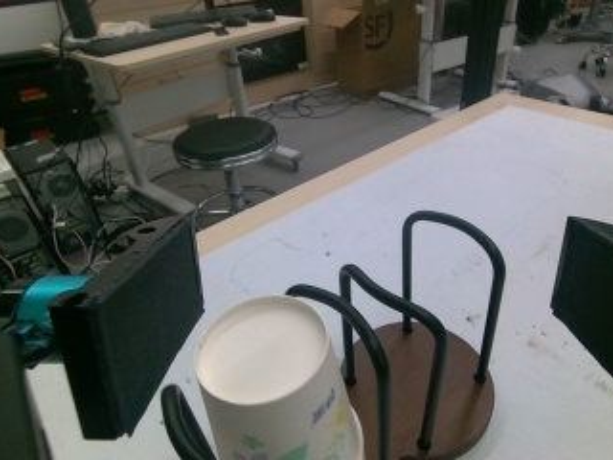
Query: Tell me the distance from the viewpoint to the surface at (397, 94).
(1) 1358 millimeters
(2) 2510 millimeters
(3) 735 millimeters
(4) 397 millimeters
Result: 2
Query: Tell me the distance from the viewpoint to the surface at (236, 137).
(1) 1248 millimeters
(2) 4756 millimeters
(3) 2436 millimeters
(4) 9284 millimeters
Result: 1
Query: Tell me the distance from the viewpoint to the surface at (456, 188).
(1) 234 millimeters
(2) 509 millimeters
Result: 2
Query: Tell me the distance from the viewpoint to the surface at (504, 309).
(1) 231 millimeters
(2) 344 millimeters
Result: 2
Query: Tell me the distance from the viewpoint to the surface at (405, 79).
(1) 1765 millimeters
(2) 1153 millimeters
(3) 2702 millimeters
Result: 3
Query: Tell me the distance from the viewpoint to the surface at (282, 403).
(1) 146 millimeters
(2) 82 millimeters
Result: 1
